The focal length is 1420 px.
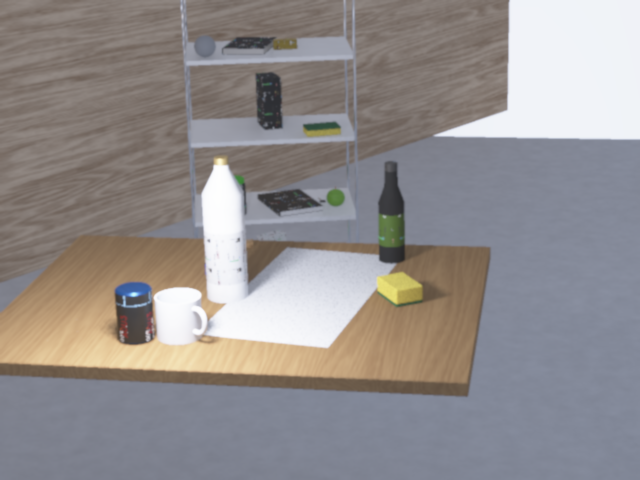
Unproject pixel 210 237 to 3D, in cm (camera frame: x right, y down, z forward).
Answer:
(-23.1, -0.5, 300.7)

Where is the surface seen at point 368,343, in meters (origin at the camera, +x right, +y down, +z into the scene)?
(0.096, 0.205, 2.812)

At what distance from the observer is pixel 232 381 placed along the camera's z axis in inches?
106.37

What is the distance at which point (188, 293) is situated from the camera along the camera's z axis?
2.886 metres

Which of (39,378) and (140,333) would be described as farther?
(39,378)

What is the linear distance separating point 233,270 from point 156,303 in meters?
0.249

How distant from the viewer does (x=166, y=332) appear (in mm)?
2828

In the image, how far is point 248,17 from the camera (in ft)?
20.888

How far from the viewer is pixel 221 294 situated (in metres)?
3.039

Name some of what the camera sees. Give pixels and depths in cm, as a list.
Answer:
- mug (179, 316): 281.1 cm
- bottle (224, 235): 299.5 cm

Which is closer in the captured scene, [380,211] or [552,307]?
[380,211]

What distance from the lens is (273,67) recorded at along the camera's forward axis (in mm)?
6554

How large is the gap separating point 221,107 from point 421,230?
1066mm

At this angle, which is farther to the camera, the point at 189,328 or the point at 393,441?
the point at 393,441

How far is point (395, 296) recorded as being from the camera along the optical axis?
2.990 metres

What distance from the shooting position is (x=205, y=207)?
2.996m

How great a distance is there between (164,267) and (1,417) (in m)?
1.394

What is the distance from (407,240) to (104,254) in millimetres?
2726
